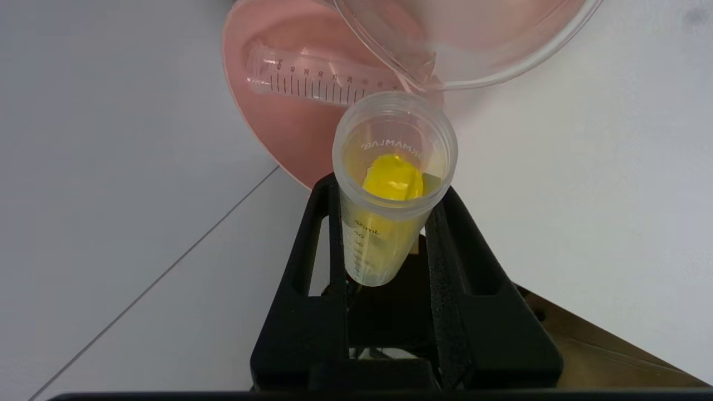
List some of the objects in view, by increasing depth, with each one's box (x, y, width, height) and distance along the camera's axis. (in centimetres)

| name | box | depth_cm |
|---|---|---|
| clear graduated tube | [247, 44, 154, 62] | 22.6 |
| pink plate | [222, 0, 165, 189] | 28.4 |

